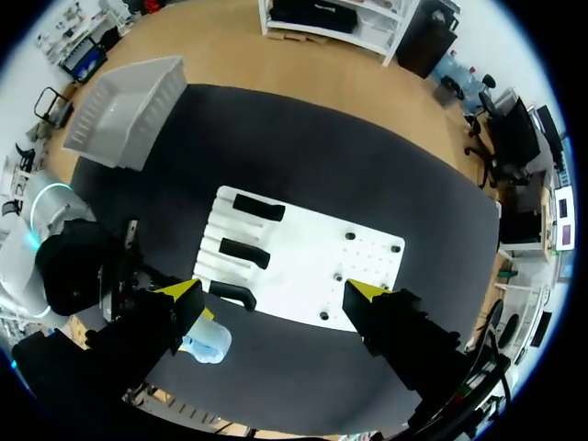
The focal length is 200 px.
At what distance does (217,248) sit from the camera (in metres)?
0.26

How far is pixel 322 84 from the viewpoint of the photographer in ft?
3.75

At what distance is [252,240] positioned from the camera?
0.863 ft

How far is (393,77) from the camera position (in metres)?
1.14

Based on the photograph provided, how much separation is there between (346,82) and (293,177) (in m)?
1.35

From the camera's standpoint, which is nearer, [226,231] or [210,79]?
[226,231]

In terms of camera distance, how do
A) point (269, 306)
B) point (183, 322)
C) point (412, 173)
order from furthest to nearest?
1. point (412, 173)
2. point (269, 306)
3. point (183, 322)

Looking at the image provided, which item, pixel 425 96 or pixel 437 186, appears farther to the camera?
pixel 425 96

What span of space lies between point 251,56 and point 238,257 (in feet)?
5.47

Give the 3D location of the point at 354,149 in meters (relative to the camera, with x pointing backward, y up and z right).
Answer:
(-0.283, 0.104, 0.116)

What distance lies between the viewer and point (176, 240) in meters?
0.27

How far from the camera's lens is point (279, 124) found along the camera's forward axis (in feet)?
0.95

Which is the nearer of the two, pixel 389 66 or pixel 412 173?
pixel 412 173

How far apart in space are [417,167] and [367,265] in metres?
0.20

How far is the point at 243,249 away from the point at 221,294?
2.67 inches

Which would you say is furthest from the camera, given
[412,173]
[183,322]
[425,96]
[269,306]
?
[425,96]

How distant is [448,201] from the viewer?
26.8cm

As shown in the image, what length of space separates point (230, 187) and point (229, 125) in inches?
4.44

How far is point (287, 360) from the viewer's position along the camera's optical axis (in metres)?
0.24

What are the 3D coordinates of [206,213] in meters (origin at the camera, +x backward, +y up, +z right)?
(-0.274, 0.001, -0.111)

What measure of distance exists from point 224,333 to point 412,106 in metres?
1.75

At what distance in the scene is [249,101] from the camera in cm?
29.9

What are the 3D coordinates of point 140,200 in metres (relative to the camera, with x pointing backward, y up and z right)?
(-0.280, 0.025, -0.251)
